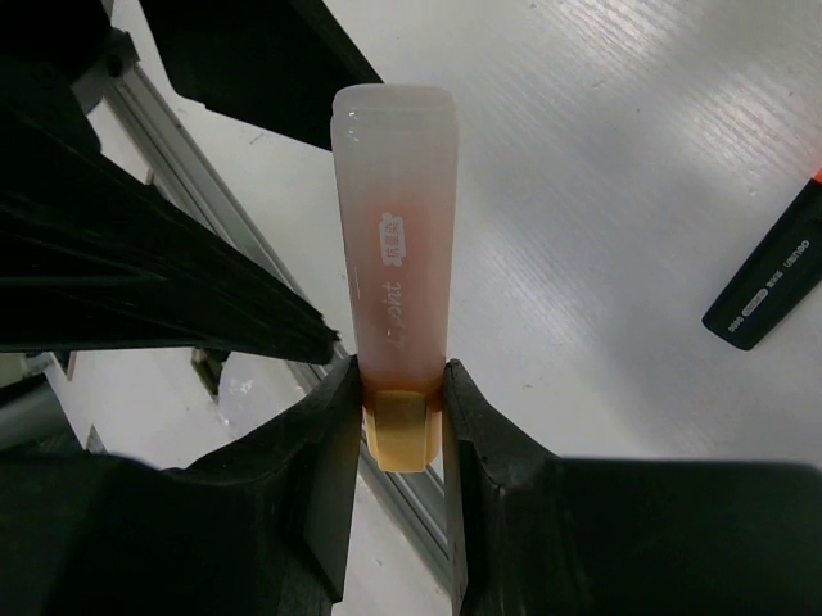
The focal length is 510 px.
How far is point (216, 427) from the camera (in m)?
0.55
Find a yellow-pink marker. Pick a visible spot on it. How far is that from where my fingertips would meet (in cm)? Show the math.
Where the fingertips would meet: at (402, 369), depth: about 14.9 cm
Yellow-pink marker: at (392, 131), depth: about 8.9 cm
Ahead = object depth - fingertip depth = 8.9 - 14.9 = -6.0 cm
Right of the fingertips: about 0.1 cm
Down from the fingertips: about -5.0 cm
Total distance = sqrt(ahead^2 + right^2 + down^2) = sqrt((-6.0)^2 + 0.1^2 + (-5.0)^2) = 7.8 cm
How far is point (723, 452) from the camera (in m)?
0.24
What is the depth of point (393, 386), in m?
0.13
